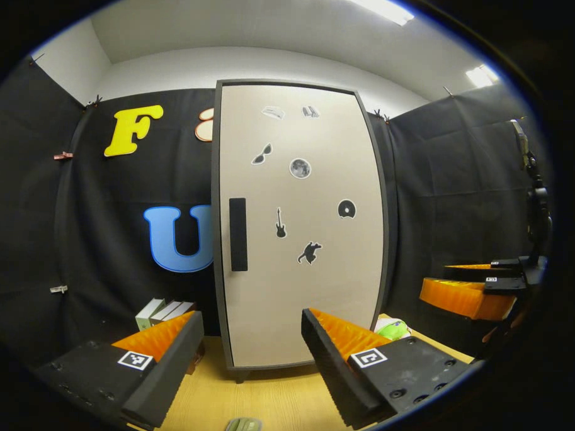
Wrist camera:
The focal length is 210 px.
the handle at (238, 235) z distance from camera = 33.0 centimetres.
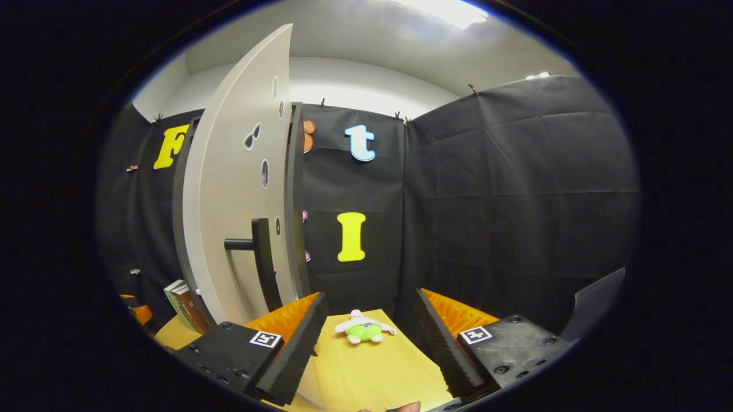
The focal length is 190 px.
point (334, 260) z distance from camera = 94.2 centimetres.
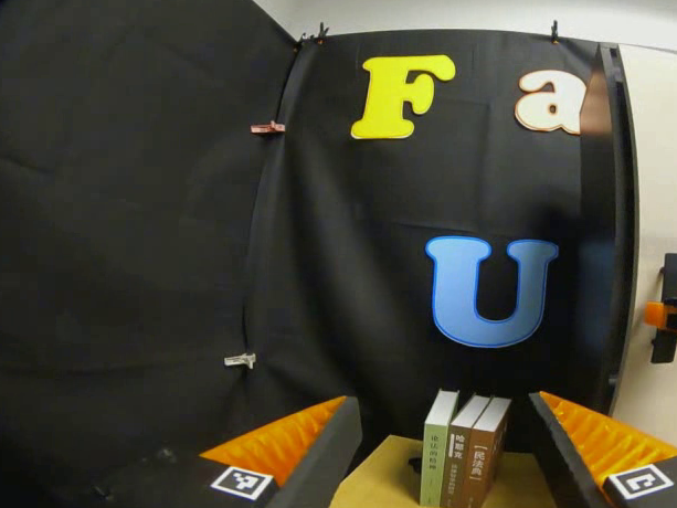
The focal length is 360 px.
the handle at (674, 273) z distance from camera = 25.9 centimetres.
